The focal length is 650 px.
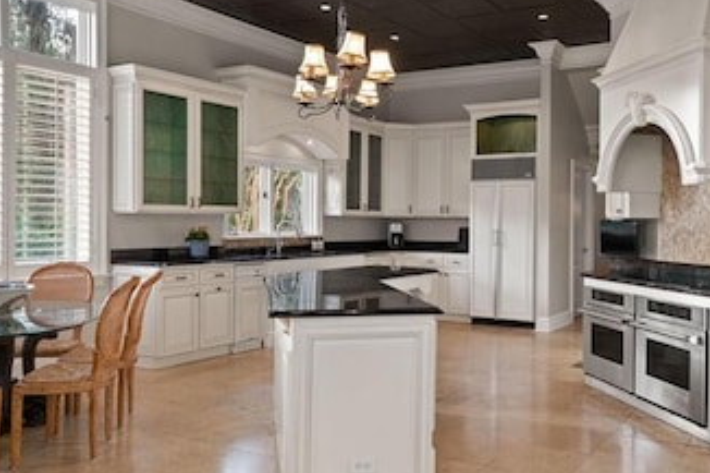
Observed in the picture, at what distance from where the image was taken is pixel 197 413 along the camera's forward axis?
490cm

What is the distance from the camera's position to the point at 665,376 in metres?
4.14

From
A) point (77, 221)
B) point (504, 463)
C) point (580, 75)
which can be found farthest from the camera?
point (580, 75)

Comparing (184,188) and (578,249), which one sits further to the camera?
(578,249)

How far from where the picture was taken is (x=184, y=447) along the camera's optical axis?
418 centimetres

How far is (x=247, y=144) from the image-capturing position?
7.29 metres

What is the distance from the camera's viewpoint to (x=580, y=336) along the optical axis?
24.3ft

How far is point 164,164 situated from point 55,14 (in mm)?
1540

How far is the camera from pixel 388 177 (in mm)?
9232

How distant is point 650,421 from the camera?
4273 mm

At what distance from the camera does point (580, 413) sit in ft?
14.8

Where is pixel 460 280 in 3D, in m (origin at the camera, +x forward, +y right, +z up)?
(8.53, 1.44, -0.57)

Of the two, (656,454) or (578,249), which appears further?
(578,249)

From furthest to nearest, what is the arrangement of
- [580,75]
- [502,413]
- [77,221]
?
[580,75] > [77,221] > [502,413]

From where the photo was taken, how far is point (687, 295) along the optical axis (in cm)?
389

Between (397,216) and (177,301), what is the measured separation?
12.6ft

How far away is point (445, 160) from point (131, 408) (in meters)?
5.39

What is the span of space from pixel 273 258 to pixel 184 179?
120 cm

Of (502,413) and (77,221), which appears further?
(77,221)

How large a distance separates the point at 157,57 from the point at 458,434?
4.87 m

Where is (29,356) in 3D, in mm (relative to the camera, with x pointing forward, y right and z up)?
(4560, -1975, -744)

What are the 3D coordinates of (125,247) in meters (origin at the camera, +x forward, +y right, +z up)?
(6.66, -2.08, -0.09)

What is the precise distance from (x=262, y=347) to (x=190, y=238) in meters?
1.35
